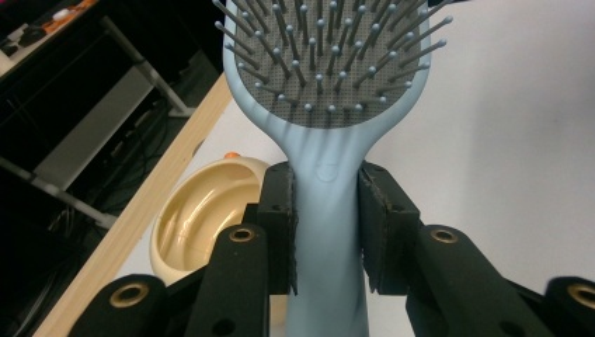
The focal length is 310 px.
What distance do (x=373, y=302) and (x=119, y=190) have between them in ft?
5.831

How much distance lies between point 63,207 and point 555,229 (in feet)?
5.860

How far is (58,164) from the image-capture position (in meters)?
1.363

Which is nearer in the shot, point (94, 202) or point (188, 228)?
point (188, 228)

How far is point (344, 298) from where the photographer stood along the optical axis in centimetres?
9.1

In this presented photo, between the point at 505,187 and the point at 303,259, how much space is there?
0.691ft

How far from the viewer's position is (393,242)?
7.4 cm

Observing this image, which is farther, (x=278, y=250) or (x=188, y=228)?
(x=188, y=228)

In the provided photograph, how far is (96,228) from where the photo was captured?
4.995 feet

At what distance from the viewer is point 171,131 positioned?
71.85 inches

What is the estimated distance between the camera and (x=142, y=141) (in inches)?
74.13

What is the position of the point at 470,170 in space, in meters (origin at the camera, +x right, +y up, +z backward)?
(0.143, -0.002, -0.250)

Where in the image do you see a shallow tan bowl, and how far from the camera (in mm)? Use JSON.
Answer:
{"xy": [199, 216], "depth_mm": 241}

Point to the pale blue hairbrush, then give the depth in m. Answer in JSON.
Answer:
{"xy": [330, 106], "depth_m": 0.093}

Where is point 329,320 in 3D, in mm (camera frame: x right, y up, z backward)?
(9, -46, -91)

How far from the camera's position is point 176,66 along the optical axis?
6.672ft

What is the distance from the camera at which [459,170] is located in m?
0.254

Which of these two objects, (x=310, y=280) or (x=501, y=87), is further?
(x=501, y=87)

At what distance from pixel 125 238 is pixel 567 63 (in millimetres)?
517
